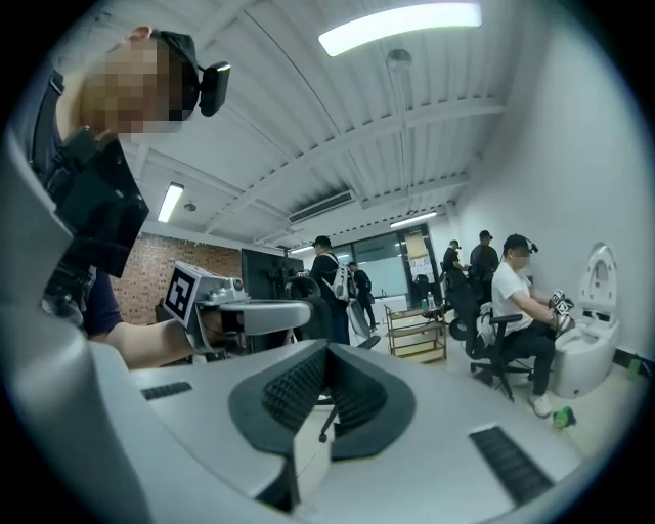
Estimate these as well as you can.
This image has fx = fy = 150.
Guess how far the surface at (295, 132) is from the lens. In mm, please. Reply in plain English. The surface at (295, 132) has a depth from the camera of 1544 mm.
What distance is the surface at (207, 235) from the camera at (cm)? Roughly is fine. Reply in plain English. The distance between the lens and the surface at (207, 235) is 329 cm.
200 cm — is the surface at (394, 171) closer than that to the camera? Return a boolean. False
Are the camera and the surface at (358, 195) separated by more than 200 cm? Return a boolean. True
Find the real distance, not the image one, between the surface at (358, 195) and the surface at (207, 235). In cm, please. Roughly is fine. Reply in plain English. A straight line from the surface at (358, 195) to the surface at (207, 235) would be 374 cm long.
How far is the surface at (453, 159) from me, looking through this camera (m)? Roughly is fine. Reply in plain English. The surface at (453, 159) is at a depth of 2.02 m.
